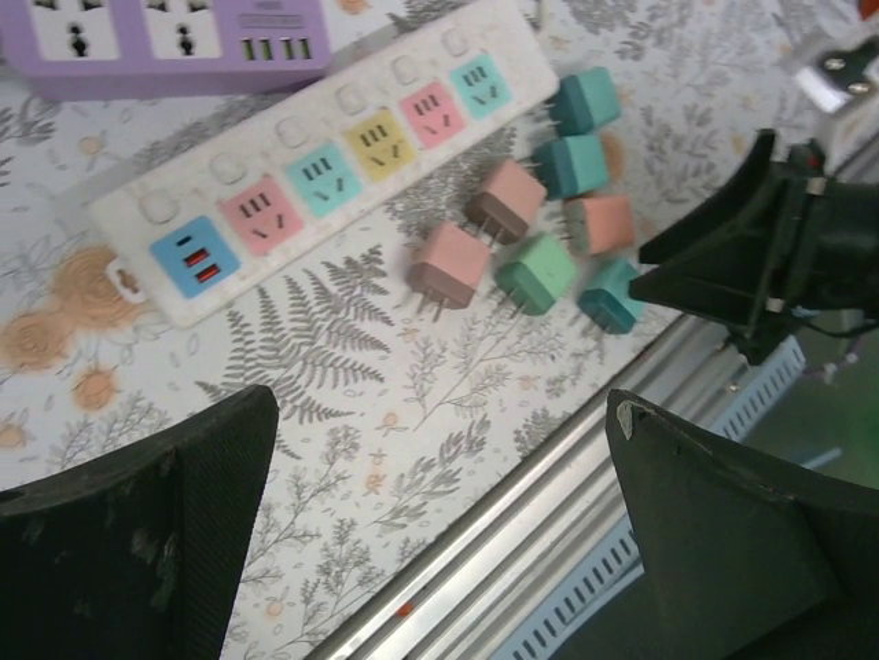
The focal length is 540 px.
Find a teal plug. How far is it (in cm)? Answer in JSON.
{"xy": [606, 301], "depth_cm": 40.2}
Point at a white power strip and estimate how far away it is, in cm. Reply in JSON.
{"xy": [206, 226], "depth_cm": 28.9}
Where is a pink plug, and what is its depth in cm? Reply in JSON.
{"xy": [449, 264], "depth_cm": 34.8}
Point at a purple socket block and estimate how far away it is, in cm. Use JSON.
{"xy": [139, 74], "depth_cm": 27.8}
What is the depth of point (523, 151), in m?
0.400
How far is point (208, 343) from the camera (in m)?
0.317
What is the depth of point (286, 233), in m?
0.305
